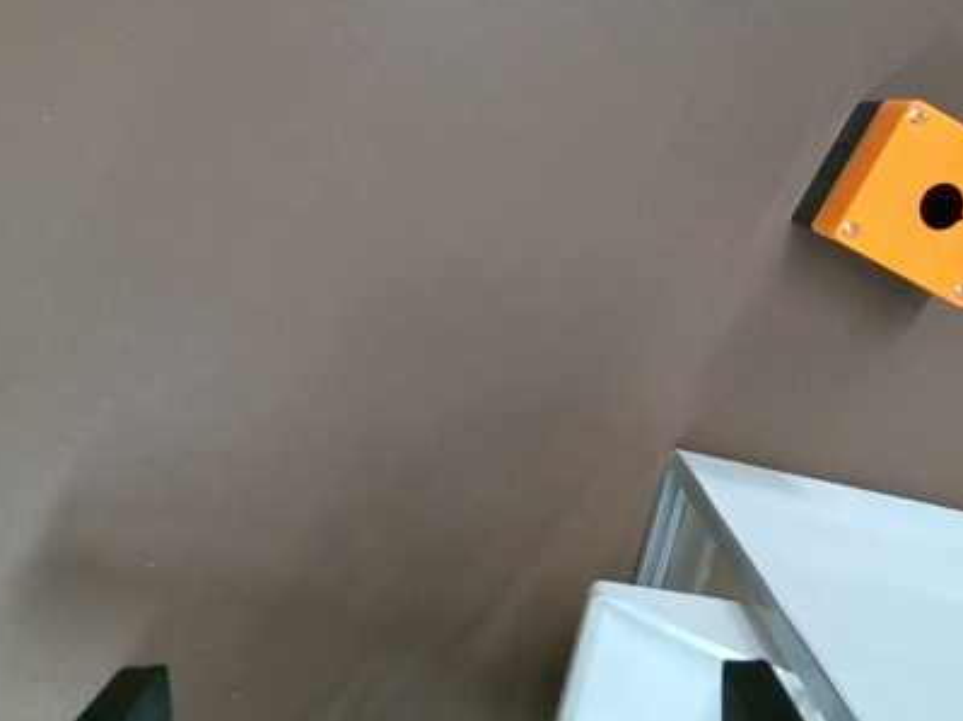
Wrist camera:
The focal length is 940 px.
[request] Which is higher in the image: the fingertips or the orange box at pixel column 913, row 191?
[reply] the orange box at pixel column 913, row 191
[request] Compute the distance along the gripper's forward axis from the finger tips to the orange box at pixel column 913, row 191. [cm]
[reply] 27.5
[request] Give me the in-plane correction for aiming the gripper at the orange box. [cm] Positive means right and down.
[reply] [20.0, -9.6]
